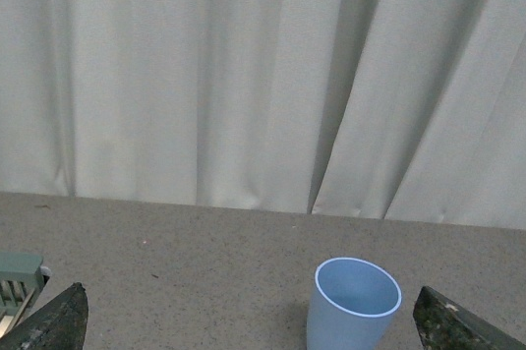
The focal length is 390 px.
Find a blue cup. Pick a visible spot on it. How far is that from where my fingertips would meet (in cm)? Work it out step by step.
Where the fingertips would meet: at (246, 308), depth ≈ 10.2 cm
Blue cup: at (355, 301), depth ≈ 41.6 cm
Forward = object depth - fingertip depth = 41.6 - 10.2 = 31.4 cm
Right of the fingertips ≈ 14.4 cm
Down from the fingertips ≈ 5.8 cm
Straight-line distance = sqrt(forward^2 + right^2 + down^2) = sqrt(31.4^2 + 14.4^2 + 5.8^2) = 35.0 cm
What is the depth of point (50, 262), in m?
0.529
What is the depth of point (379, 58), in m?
0.517
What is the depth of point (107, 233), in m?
0.590
